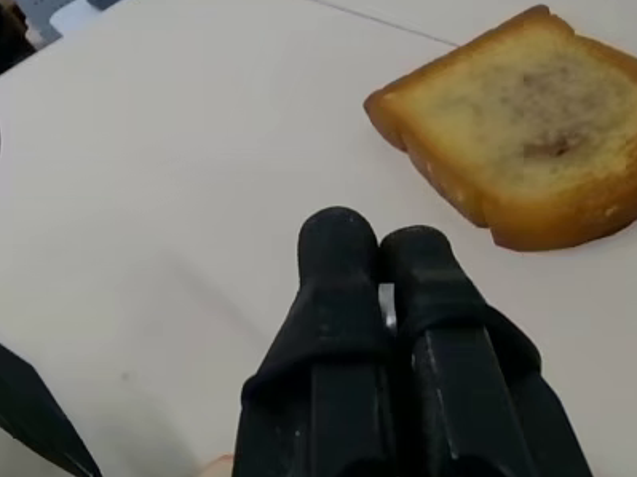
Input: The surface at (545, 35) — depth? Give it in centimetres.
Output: approximately 31.3 cm
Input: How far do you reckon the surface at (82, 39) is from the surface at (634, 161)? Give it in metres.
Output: approximately 0.507 m
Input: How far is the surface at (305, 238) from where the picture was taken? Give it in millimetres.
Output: approximately 95 mm
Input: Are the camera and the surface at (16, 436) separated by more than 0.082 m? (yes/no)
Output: yes
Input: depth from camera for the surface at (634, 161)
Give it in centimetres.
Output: approximately 24.4 cm
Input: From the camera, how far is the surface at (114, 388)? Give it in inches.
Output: approximately 10.9 in
